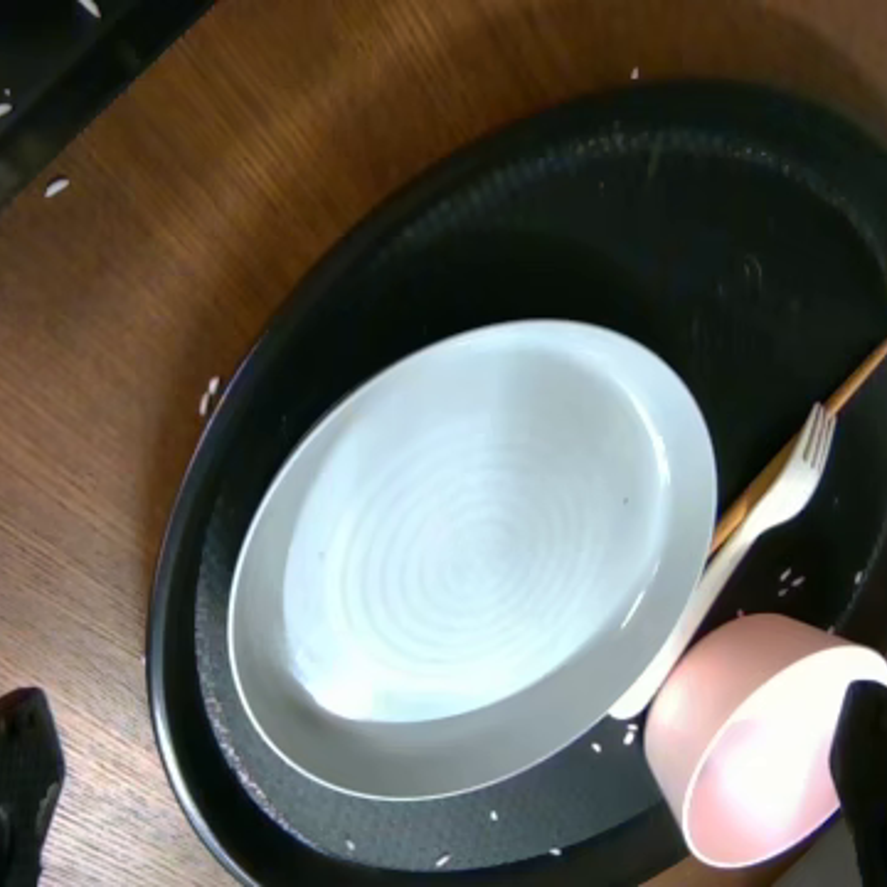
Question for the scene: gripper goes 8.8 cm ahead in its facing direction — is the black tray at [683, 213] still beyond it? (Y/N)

Y.

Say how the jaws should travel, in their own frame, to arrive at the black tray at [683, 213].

79 mm to the right, 23 mm up and 210 mm forward.

